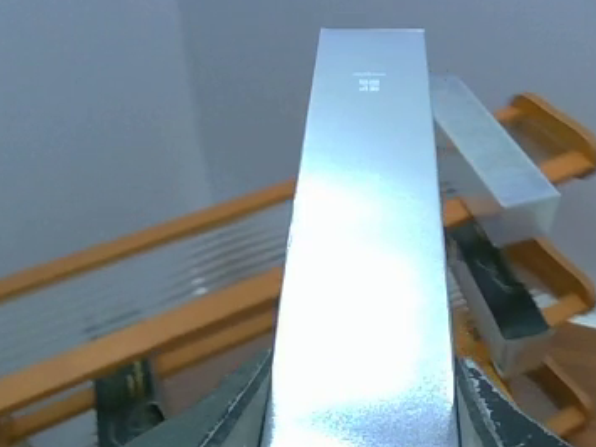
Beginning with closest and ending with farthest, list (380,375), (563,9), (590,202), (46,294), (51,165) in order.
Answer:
1. (380,375)
2. (46,294)
3. (563,9)
4. (51,165)
5. (590,202)

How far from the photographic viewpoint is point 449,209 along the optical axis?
476mm

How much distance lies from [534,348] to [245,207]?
0.250 metres

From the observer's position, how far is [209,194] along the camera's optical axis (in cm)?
90.2

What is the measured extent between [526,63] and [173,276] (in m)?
0.395

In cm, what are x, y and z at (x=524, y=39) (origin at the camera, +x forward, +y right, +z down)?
(60.7, 21.5, -17.6)

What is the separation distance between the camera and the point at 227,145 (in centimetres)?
84.0

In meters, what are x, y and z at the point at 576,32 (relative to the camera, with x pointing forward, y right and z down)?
(0.584, 0.258, -0.178)

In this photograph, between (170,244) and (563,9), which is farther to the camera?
(563,9)

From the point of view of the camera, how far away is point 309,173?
0.540ft

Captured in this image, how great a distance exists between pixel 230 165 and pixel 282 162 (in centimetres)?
7.6

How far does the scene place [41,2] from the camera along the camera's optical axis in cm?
56.8

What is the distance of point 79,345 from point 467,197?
27.3cm

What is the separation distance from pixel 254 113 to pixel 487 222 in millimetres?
416

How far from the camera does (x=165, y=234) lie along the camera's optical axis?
1.547 feet

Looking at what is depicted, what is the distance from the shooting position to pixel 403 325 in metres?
0.129

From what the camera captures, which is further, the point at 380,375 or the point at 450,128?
the point at 450,128

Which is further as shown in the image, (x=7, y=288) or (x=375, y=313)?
(x=7, y=288)

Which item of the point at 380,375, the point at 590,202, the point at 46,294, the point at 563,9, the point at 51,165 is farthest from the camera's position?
the point at 590,202

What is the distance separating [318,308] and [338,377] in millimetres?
18

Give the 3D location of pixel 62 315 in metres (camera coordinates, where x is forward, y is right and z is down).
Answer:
(0.428, -0.143, 0.057)

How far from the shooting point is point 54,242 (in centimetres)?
64.3

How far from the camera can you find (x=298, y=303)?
0.136 meters
